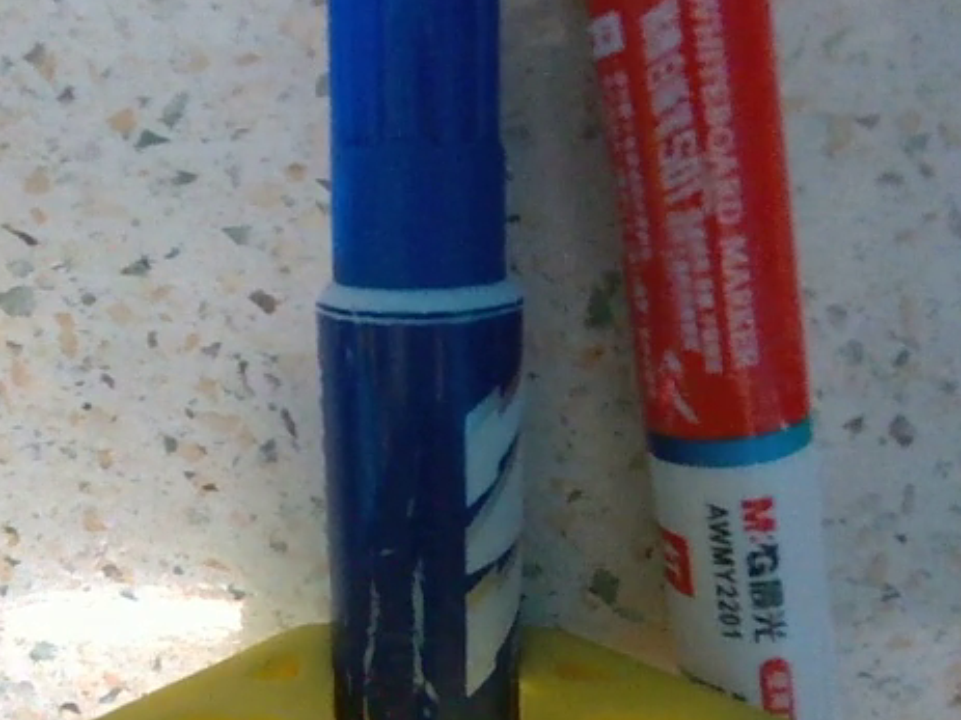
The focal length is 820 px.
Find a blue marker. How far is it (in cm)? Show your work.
Position in the image: (422, 303)
Opposite edges: (320, 360), (519, 360)
Apparent size = 519 - 320 = 199 px
Actual size: about 1.7 cm
Depth = focal length * actual size / apparent size = 820 * 1.7 / 199 = 7.0 cm
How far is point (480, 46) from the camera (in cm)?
6.2
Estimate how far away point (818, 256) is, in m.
0.080
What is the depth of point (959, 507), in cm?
8.5
